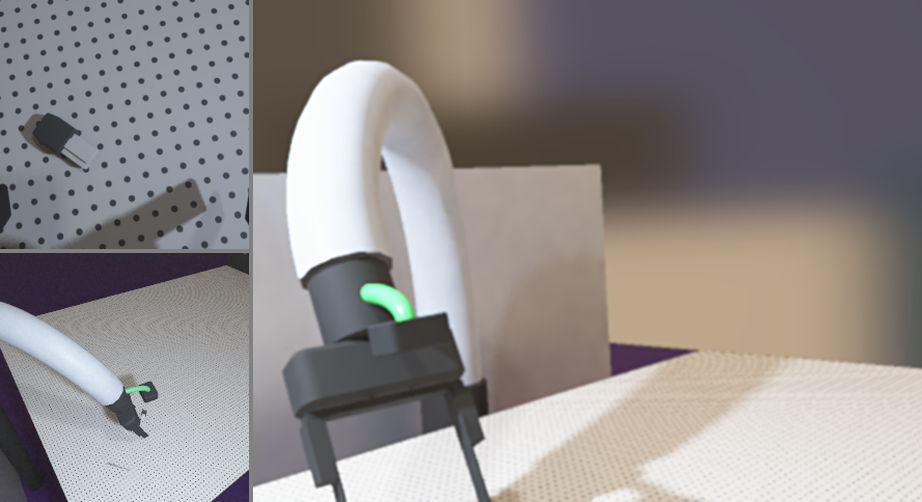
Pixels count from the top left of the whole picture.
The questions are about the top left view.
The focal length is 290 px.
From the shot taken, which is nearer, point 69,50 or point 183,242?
point 183,242

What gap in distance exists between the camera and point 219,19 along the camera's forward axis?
0.167 metres

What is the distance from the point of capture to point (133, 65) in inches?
6.49

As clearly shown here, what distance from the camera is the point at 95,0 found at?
173mm

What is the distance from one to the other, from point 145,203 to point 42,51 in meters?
0.103

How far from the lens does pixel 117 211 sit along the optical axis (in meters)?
0.152

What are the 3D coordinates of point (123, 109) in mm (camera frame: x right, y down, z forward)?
(-1, -8, 161)

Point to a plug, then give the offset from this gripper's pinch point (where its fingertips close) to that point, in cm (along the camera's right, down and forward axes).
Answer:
(64, 140), offset (-3.1, -2.6, 1.6)

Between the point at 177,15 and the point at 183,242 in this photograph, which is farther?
the point at 177,15

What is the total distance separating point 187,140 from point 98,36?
7.8 centimetres

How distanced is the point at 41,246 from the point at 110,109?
80mm

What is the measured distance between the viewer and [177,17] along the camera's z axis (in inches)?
6.63

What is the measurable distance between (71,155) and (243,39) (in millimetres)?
114

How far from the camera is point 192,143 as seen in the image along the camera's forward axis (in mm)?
156

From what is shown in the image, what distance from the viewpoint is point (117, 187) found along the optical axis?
0.154 metres

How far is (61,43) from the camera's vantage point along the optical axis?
169mm

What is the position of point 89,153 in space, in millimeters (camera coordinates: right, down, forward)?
(-17, 15, 145)
